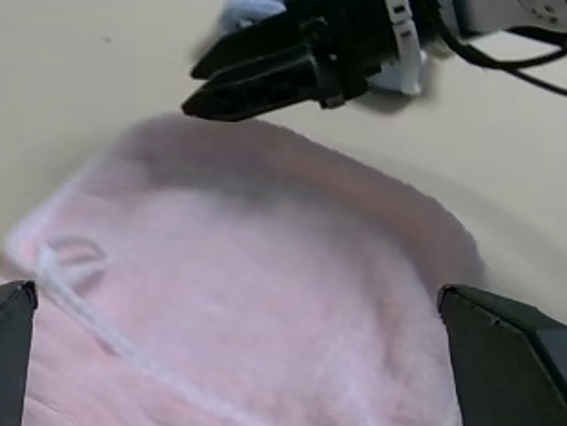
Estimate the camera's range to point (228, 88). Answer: It's about 0.403 m away.
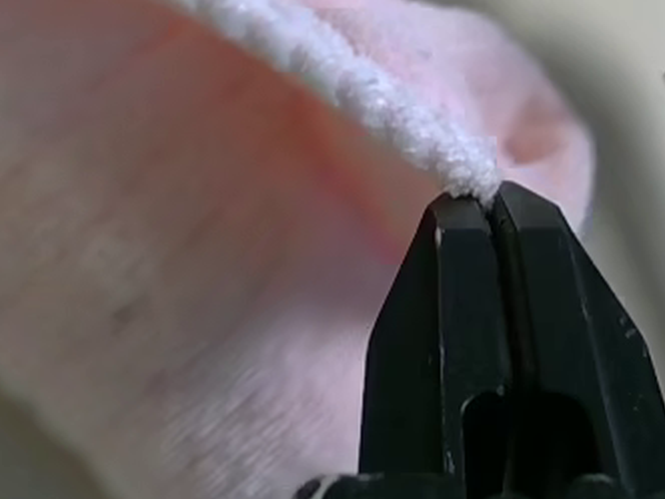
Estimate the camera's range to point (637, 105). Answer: It's about 0.351 m away.
